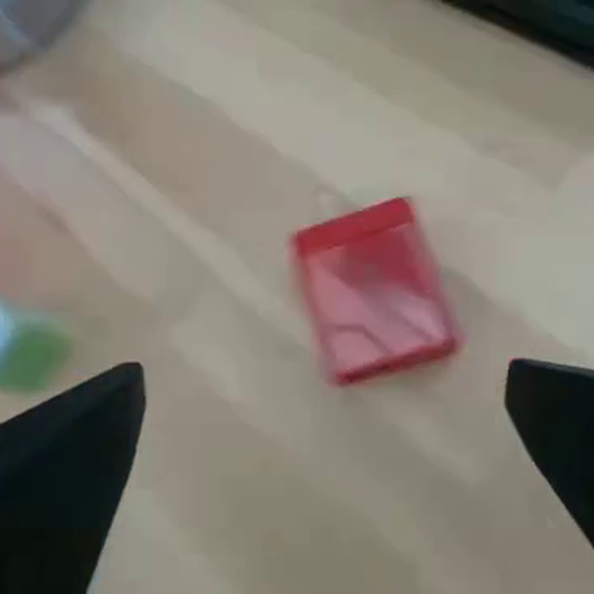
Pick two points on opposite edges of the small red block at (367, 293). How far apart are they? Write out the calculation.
Real span ≈ 4.4 cm
Endpoints: (309, 313), (434, 272)
Span in pixels = sqrt((434 - 309)^2 + (313 - 272)^2) = 132 px
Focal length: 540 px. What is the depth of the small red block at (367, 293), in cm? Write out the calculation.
Depth = focal length * real span / span in pixels = 540 * 4.4 / 132 = 18.0 cm
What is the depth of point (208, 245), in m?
0.236
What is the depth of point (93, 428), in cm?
8.3
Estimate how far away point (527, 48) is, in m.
0.221
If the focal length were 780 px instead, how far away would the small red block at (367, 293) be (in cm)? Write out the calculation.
Depth = focal length * real span / span in pixels = 780 * 4.4 / 132 = 26.0 cm
